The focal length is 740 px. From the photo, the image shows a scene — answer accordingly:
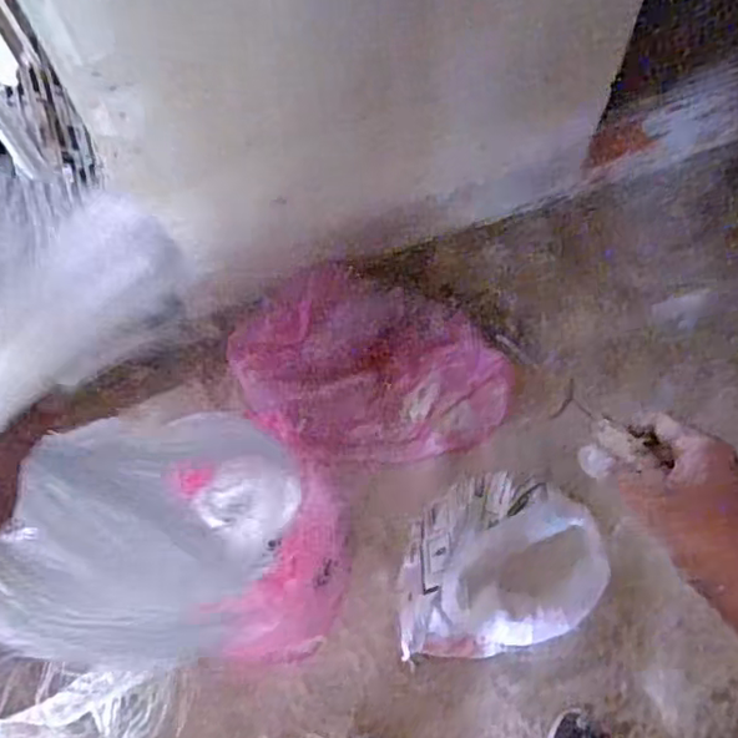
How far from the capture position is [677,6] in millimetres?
1395

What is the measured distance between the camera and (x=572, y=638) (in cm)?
135.1

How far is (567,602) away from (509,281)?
27.50 inches

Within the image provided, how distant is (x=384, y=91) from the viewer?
139.7 cm

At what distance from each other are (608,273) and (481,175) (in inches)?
14.05

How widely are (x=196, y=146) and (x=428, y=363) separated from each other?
2.266 feet

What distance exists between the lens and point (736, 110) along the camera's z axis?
1.51m

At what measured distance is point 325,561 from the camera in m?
1.19

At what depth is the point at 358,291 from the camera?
1.62 m

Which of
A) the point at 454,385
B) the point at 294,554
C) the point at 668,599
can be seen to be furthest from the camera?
the point at 454,385

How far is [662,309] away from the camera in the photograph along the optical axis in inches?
64.12

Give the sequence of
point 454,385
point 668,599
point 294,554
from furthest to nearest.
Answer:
1. point 454,385
2. point 668,599
3. point 294,554

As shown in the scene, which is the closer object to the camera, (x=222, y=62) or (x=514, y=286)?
(x=222, y=62)

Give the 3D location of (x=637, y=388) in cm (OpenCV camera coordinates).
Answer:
(58.6, 4.2, 162.2)

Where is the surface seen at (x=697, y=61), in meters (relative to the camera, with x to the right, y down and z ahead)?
(0.640, -0.598, 1.448)

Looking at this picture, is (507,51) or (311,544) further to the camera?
(507,51)

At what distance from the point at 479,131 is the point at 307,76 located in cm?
39.6

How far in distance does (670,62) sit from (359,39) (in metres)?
0.62

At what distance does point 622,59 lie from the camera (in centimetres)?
140.3

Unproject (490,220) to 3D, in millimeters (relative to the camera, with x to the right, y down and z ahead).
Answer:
(267, -328, 1637)

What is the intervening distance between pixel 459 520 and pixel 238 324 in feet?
1.93

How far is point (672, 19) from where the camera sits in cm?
140.4

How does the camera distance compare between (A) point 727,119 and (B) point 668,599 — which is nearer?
(B) point 668,599
